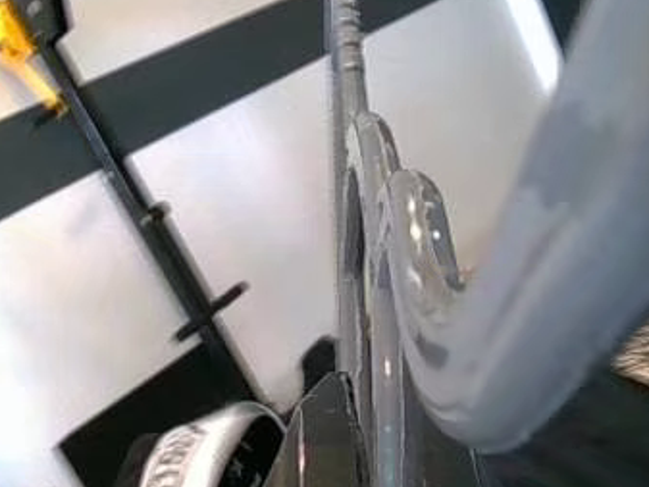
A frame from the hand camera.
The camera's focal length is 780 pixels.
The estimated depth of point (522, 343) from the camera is five centimetres.
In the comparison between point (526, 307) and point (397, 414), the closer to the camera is point (526, 307).
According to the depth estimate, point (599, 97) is five centimetres from the camera.
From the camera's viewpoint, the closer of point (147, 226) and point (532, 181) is point (532, 181).
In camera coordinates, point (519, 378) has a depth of five centimetres.
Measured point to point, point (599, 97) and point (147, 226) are eighty-five centimetres apart.
